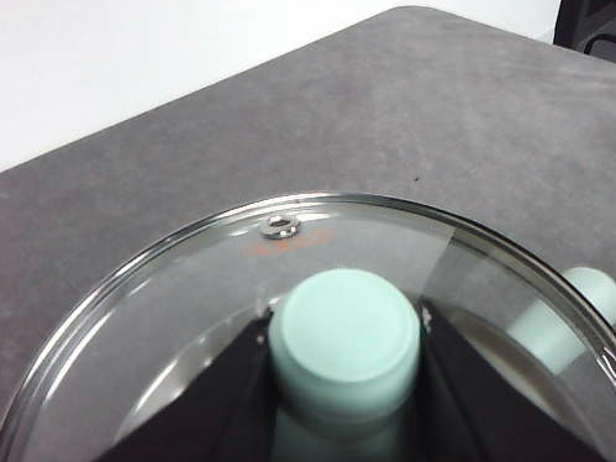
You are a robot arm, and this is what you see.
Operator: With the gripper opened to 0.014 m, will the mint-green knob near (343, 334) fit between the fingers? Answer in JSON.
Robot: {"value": false}
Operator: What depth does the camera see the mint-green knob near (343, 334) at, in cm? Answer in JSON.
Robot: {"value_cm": 10.1}
